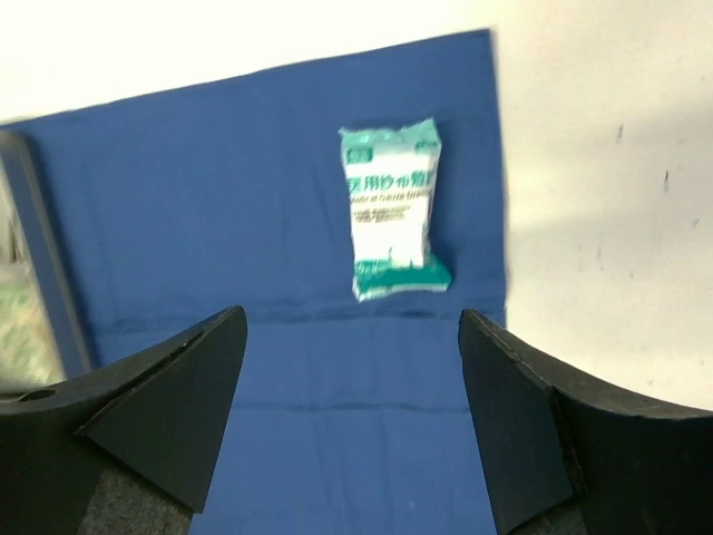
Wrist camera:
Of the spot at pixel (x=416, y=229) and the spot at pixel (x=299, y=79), the spot at pixel (x=416, y=229) is higher.
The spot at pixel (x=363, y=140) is 0.018m above the table.
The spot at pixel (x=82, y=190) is 0.000m above the table.
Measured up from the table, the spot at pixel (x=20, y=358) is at 0.038m.
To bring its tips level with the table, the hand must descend 0.137m.
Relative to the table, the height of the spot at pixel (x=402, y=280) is 0.021m.
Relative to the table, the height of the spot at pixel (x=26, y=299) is 0.031m.
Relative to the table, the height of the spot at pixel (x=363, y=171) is 0.024m.
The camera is 0.273m above the table.
